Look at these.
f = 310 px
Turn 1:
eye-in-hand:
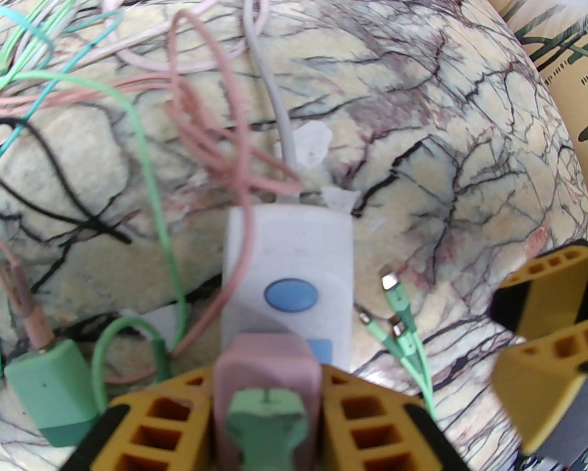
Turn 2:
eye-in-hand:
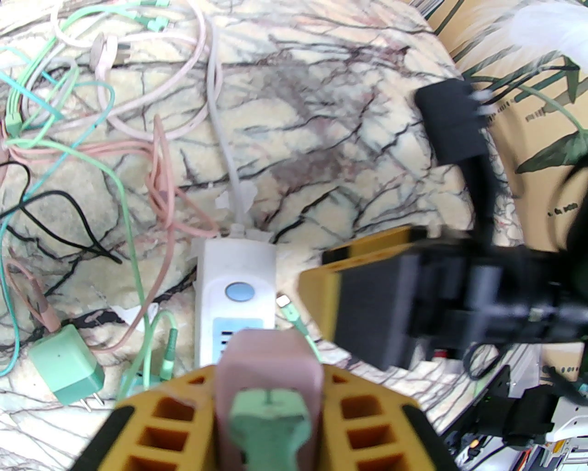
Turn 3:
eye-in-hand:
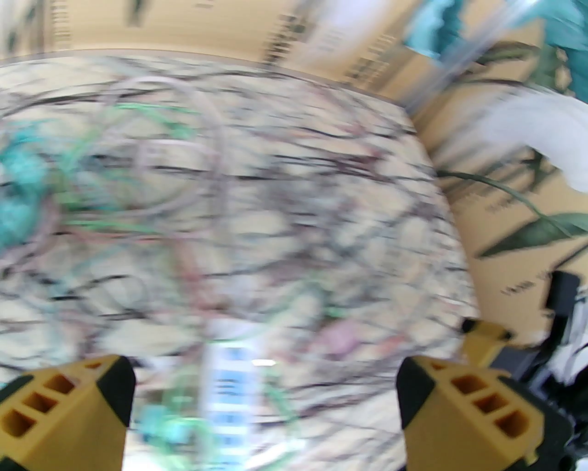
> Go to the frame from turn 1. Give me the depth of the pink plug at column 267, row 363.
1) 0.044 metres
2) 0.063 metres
2
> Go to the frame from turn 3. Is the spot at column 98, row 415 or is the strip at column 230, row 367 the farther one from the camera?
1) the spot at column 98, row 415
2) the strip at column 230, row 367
2
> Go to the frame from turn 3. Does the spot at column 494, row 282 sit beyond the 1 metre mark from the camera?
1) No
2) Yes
1
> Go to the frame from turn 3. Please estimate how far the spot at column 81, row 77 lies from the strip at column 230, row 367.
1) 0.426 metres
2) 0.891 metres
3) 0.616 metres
1
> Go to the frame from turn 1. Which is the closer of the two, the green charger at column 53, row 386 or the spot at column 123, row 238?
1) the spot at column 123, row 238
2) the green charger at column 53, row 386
2
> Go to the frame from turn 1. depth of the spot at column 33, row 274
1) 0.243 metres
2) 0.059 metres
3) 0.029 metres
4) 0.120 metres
4
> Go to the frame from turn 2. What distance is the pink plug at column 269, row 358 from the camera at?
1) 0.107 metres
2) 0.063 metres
2
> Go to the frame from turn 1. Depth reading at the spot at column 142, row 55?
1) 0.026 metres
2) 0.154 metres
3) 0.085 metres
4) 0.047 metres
2
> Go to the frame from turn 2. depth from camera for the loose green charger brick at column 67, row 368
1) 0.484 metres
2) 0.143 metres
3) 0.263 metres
2
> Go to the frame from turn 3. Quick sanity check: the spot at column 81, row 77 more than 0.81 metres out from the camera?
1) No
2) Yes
1
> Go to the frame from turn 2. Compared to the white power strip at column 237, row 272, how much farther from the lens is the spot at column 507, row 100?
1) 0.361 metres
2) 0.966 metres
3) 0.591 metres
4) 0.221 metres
4
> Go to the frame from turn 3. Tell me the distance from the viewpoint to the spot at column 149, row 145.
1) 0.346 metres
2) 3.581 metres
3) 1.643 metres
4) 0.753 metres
1
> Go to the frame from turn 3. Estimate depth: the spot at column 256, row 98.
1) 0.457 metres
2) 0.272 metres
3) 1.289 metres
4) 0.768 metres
1
